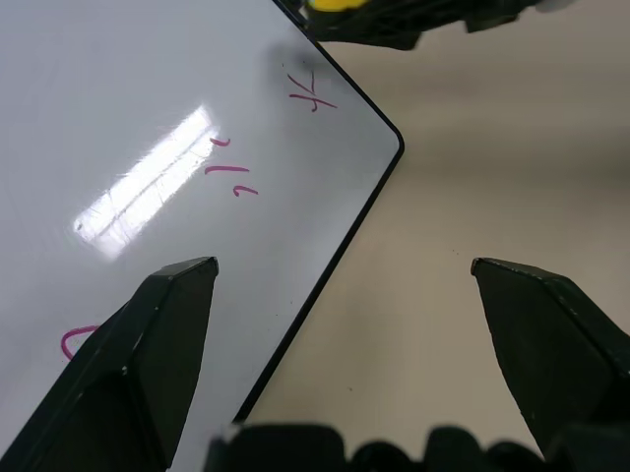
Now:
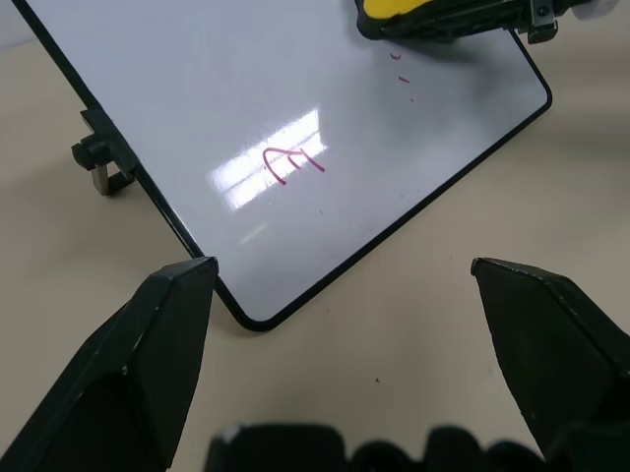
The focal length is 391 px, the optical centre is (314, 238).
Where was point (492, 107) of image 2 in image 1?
[349, 169]
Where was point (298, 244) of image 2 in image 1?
hidden
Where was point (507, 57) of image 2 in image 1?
[350, 107]
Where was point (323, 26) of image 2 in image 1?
[116, 133]
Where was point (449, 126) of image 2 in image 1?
[307, 208]
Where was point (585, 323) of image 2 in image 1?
on the gripper
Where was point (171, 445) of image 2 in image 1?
on the gripper
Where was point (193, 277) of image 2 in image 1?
on the gripper
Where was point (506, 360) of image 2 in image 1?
on the gripper
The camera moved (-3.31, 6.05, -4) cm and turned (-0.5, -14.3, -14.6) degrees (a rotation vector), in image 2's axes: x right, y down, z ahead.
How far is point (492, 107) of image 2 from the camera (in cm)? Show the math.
Match in image 1: (349, 169)
Lens distortion: small
Corrected for the turn = (349, 169) rotated by (0.5, 14.3, 14.6) degrees = (469, 186)
Parallax in y = 186 - 107 = 79 px
Pixels from centre = 186 - 238 = -52 px
Depth = (focal length × move down - pixels from centre × move ahead) / parallax = (391 × 6.05 - (-52) × (-4)) / 79 = (2365.55 - 208) / 79 = 2157.55 / 79 = 27.3 cm
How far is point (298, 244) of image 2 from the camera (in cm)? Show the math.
Match in image 1: hidden, so can't triangulate
Depth ≈ 19.7 cm
